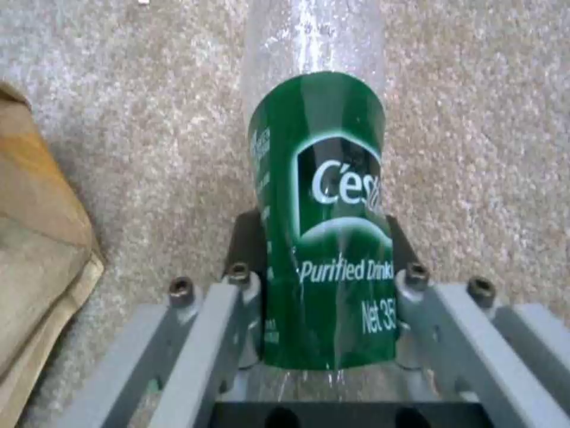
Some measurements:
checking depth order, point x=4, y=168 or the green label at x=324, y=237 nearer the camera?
The green label at x=324, y=237
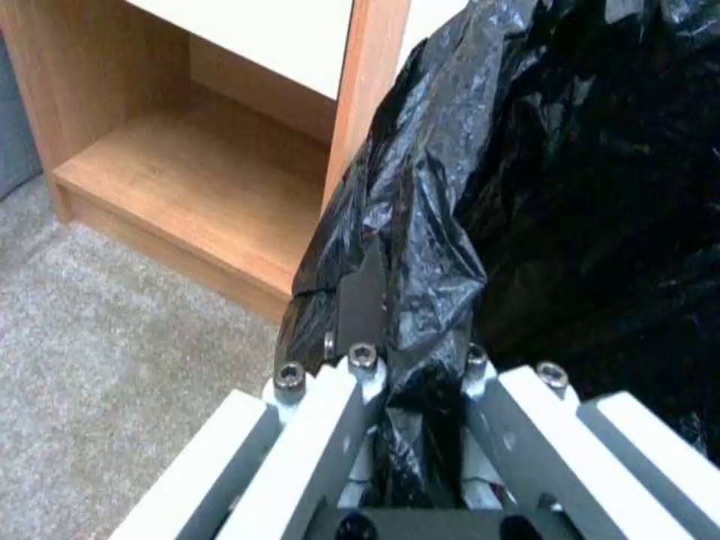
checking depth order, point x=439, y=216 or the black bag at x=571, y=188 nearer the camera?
Point x=439, y=216
